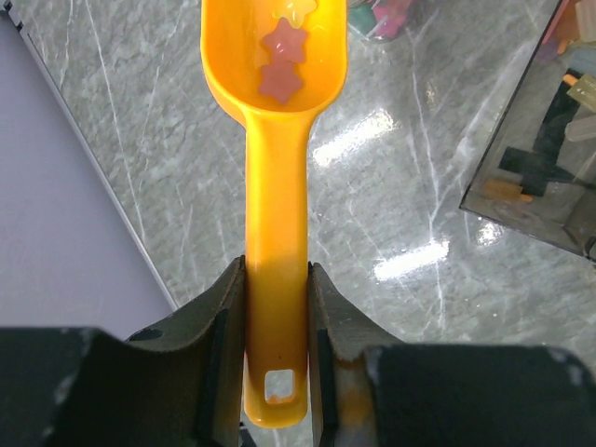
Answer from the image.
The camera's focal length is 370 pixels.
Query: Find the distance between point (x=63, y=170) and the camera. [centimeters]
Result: ~49.6 cm
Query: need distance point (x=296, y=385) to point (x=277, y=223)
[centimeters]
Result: ~5.6 cm
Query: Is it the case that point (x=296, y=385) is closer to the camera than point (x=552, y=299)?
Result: yes
